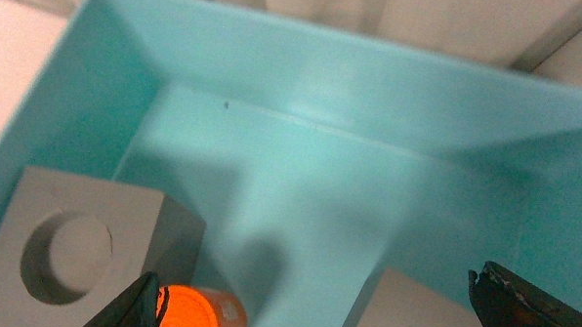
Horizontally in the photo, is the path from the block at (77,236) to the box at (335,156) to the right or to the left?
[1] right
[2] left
1
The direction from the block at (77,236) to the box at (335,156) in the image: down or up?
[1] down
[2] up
2
